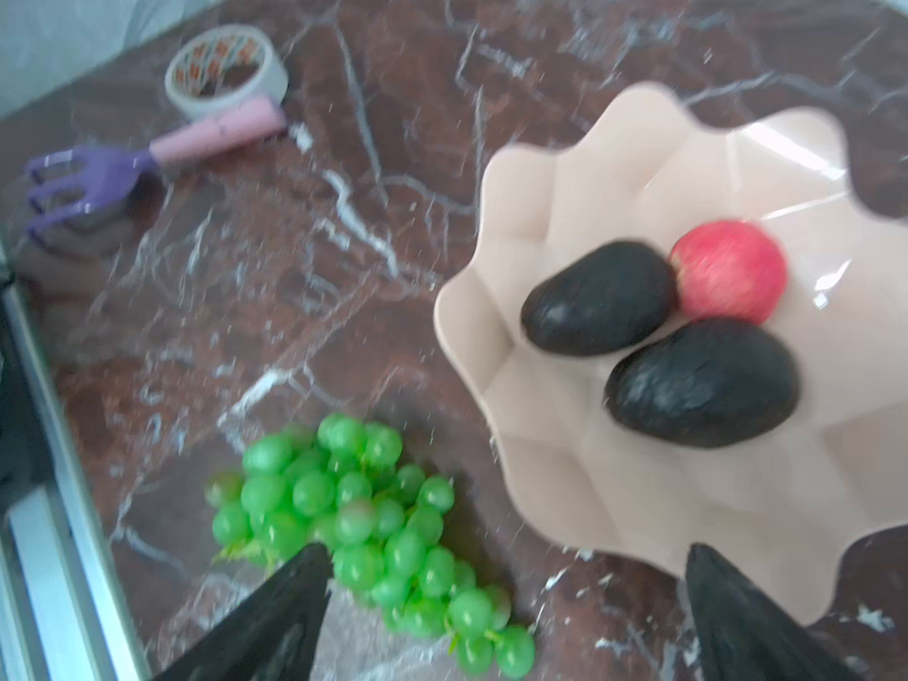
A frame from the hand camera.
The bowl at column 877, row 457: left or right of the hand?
right
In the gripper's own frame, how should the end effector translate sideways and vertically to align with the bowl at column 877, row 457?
0.173 metres right, 0.035 metres down
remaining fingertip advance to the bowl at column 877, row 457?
approx. 0.071 metres
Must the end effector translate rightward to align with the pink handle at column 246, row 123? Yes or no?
no
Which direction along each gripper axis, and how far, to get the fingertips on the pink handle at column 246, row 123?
0.204 metres left, 0.096 metres up, 0.293 metres forward
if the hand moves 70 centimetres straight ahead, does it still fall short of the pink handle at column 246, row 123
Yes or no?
no
